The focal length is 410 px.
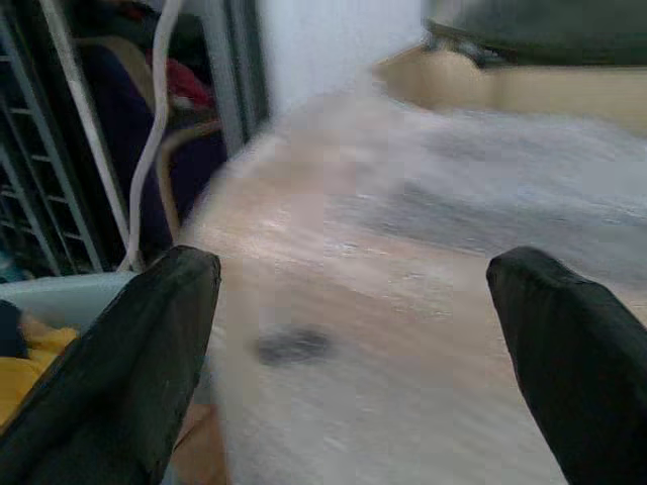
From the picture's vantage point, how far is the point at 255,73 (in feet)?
2.405

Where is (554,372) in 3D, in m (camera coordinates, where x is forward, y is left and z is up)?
(0.075, -0.044, -0.026)

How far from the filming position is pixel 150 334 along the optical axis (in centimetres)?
6.4

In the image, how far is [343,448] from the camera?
0.178 meters

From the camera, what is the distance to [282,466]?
8.13 inches

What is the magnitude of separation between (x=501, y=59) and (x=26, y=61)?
1127mm

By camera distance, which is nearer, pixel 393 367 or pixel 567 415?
pixel 567 415

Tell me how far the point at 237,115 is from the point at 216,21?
0.158 m

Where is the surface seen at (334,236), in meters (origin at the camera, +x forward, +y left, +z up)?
(0.152, -0.005, 0.000)

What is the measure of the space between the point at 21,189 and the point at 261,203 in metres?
1.313

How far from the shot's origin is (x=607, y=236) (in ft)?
0.409

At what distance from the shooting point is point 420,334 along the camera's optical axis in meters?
0.137

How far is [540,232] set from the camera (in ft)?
0.429

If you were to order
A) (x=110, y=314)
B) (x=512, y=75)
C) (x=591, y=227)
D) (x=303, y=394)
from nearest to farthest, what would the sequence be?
(x=110, y=314), (x=591, y=227), (x=303, y=394), (x=512, y=75)

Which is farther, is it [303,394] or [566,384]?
[303,394]

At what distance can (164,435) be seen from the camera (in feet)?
0.229

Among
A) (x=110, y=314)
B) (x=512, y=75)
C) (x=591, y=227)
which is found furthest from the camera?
(x=512, y=75)

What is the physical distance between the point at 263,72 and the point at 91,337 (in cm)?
75.1

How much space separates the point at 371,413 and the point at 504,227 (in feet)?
0.292

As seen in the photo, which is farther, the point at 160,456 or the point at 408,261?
the point at 408,261

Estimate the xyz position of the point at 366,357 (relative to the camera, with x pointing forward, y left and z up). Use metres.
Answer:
(0.154, -0.017, -0.046)

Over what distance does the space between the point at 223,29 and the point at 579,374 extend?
2.448 feet

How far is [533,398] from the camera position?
83 mm
